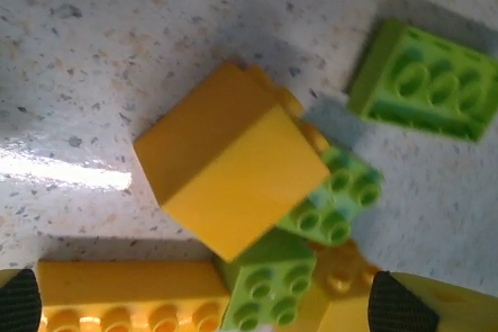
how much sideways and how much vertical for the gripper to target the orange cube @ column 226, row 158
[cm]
right by 0.5 centimeters, up by 1.9 centimeters

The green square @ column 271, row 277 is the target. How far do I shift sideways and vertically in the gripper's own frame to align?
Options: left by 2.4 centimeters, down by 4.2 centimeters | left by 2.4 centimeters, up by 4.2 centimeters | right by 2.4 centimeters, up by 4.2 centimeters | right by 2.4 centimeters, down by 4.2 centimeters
right by 2.4 centimeters, down by 4.2 centimeters

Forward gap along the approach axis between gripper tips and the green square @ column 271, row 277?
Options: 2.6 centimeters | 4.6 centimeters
4.6 centimeters

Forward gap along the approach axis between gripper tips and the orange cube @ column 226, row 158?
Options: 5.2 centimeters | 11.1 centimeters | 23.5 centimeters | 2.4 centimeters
2.4 centimeters

